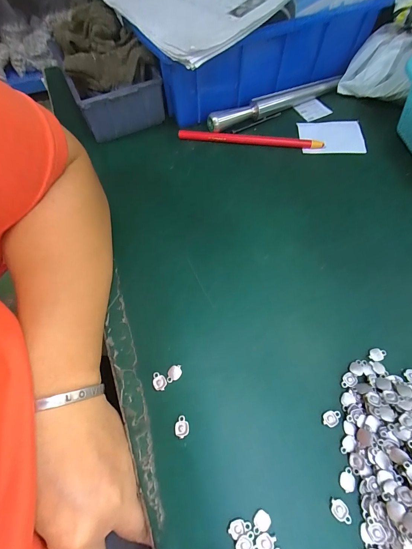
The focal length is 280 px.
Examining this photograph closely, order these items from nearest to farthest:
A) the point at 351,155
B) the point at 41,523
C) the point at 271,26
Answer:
the point at 41,523 → the point at 271,26 → the point at 351,155

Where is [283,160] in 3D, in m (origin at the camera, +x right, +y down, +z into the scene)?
(0.091, -0.134, 0.327)

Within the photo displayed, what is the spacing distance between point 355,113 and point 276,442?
0.38m

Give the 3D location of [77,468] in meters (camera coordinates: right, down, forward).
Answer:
(-0.075, 0.113, 0.163)

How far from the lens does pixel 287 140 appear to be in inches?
12.92

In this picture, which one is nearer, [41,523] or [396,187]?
[41,523]

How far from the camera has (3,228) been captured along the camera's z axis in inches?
7.75

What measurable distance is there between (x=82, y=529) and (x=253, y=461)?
0.356 ft

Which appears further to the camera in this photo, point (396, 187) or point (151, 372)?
point (396, 187)

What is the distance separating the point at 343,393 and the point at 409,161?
0.27 metres

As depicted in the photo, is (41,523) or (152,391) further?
(152,391)

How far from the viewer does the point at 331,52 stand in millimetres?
338

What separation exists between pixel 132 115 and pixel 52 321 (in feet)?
0.88

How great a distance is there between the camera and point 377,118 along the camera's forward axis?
33.8cm

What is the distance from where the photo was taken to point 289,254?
0.26 metres

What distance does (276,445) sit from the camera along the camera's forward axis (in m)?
0.20

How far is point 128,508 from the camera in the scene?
173 millimetres

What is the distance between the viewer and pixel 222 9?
0.29 m

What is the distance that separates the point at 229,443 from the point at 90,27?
0.48 metres

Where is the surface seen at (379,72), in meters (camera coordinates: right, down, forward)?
(0.206, -0.239, 0.329)

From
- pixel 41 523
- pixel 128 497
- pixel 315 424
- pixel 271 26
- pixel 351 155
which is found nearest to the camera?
pixel 41 523

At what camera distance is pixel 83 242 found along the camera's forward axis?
216mm

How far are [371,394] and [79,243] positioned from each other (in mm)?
242
